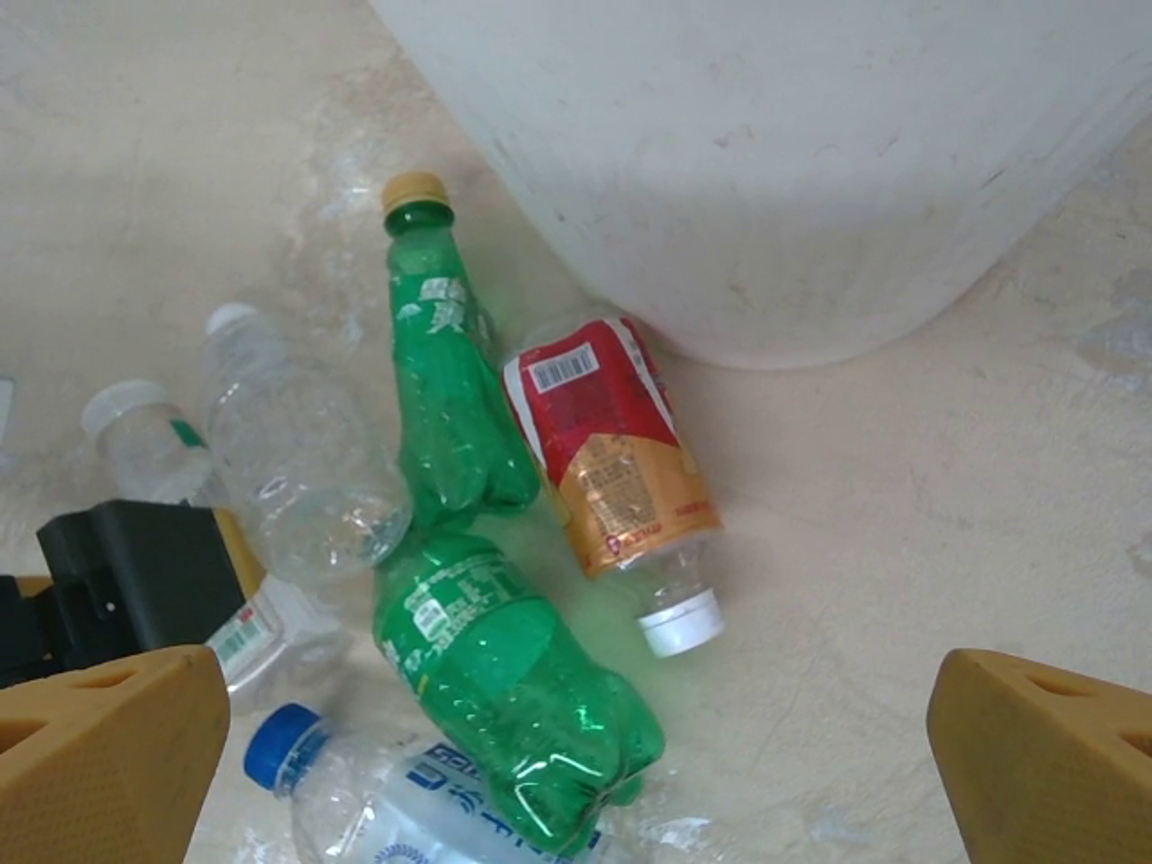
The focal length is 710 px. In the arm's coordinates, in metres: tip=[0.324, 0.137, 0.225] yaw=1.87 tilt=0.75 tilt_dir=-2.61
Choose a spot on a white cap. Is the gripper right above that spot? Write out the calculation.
White cap: pixel (674, 630)
Where the gripper would land: (678, 638)
Error right in the image ≈ -0.002 m
Error up in the image ≈ 0.003 m
Image right, in the arm's axes = (cos(yaw), sin(yaw)) = (cos(1.87), sin(1.87)) = (-0.295, 0.956)
Image up, in the arm's axes = (-sin(yaw), cos(yaw)) = (-0.956, -0.295)
Move = error right × image right + error up × image up = -0.002 × (-0.295, 0.956) + 0.003 × (-0.956, -0.295) = (-0.002, -0.003) m
Goal = tip + move = (0.324, 0.137) + (-0.002, -0.003) = (0.322, 0.134) m
Length of the move = √((-0.002)² + (-0.003)²) = 0.004 m
Lined up (within 0.02 m)? 0.004 < 0.02, so yes
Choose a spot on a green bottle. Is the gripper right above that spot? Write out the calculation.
Green bottle: pixel (465, 459)
Where the gripper would land: (678, 638)
Error right in the image ≈ -0.075 m
Error up in the image ≈ 0.064 m
Image right, in the arm's axes = (cos(yaw), sin(yaw)) = (cos(1.87), sin(1.87)) = (-0.295, 0.956)
Image up, in the arm's axes = (-sin(yaw), cos(yaw)) = (-0.956, -0.295)
Move = error right × image right + error up × image up = -0.075 × (-0.295, 0.956) + 0.064 × (-0.956, -0.295) = (-0.039, -0.091) m
Goal = tip + move = (0.324, 0.137) + (-0.039, -0.091) = (0.285, 0.046) m
Length of the move = √((-0.039)² + (-0.091)²) = 0.099 m
Lined up (within 0.02 m)? 0.099 ≥ 0.02, so no
